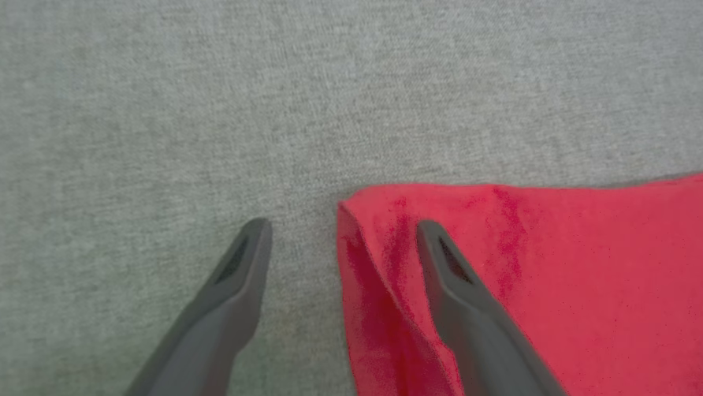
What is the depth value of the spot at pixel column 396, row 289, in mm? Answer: about 115 millimeters
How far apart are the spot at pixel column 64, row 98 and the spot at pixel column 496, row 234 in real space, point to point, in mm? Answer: about 143 millimeters
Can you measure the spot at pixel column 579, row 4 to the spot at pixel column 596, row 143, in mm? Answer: about 58 millimeters
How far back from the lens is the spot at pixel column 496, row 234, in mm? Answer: about 126 millimeters
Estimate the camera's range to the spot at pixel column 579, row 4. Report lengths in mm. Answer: about 150 millimeters
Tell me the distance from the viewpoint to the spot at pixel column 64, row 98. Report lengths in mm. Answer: about 118 millimeters
